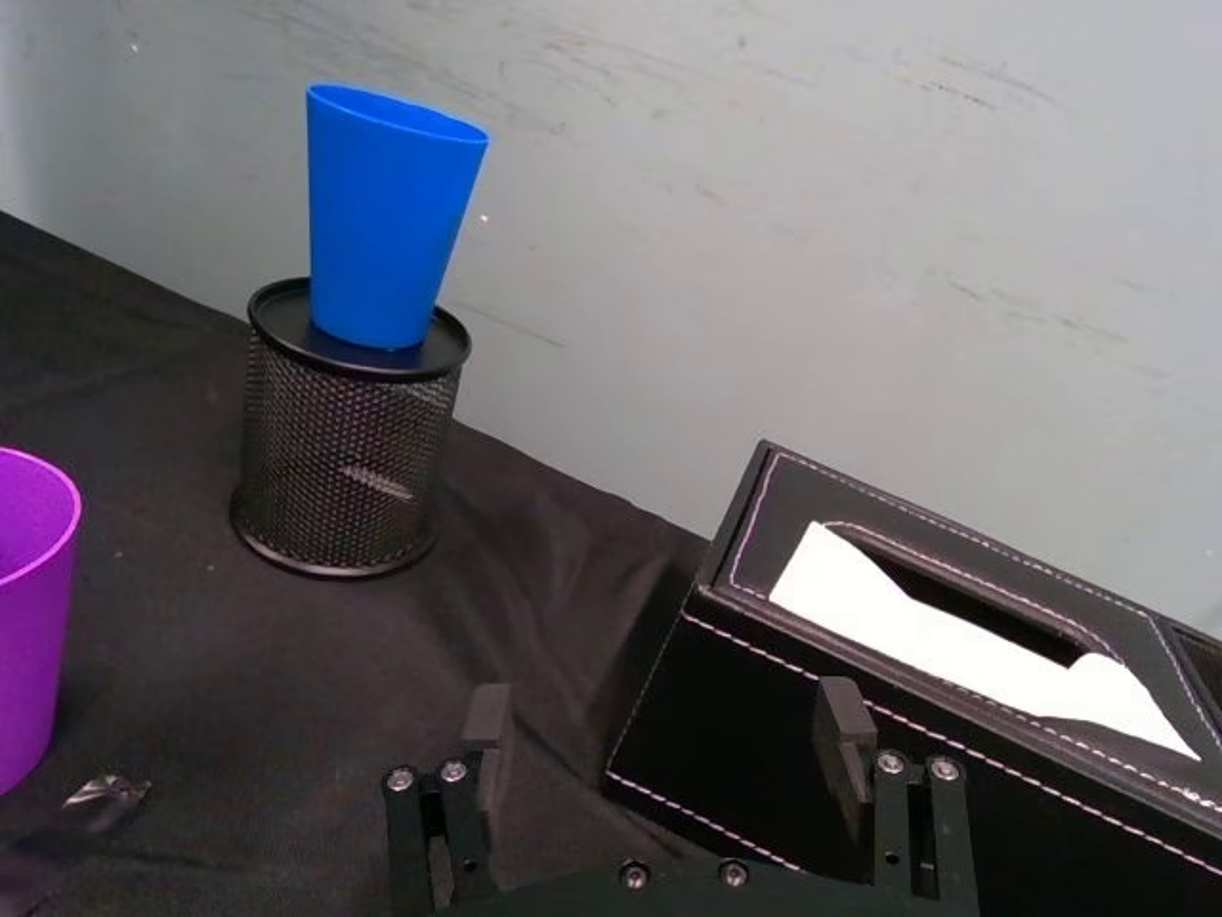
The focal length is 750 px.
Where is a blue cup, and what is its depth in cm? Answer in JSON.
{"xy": [392, 161], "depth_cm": 24.3}
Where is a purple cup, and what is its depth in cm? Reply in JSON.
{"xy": [41, 501], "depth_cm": 19.7}
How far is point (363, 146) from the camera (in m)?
0.241
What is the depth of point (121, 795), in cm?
21.2
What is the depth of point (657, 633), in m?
0.345
